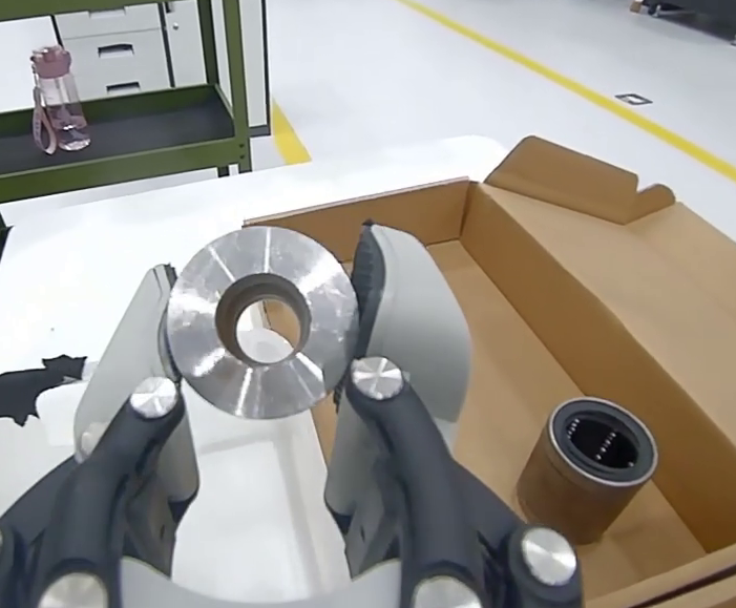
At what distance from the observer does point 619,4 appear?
3.699 meters

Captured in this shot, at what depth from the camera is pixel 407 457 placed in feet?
0.263

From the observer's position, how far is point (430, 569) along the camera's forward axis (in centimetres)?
6.6

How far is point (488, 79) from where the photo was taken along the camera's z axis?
2.488 metres

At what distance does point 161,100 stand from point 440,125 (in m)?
1.240

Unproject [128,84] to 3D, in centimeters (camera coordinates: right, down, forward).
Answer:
(-97.0, -88.5, 184.2)

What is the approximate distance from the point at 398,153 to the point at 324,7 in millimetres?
3409

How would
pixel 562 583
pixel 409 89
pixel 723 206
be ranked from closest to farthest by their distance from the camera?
1. pixel 562 583
2. pixel 723 206
3. pixel 409 89

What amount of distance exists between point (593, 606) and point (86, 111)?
4.304 ft

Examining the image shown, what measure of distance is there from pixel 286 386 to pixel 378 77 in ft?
8.644

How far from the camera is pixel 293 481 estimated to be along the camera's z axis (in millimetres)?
326

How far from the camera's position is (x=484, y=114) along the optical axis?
7.100 feet

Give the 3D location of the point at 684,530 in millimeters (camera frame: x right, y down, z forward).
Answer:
(180, 130, 317)

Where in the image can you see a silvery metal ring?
[202, 349]

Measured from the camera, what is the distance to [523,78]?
2.514 m

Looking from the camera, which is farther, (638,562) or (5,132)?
(5,132)

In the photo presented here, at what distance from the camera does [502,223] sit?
0.437 metres

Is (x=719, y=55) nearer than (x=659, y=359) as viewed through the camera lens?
No
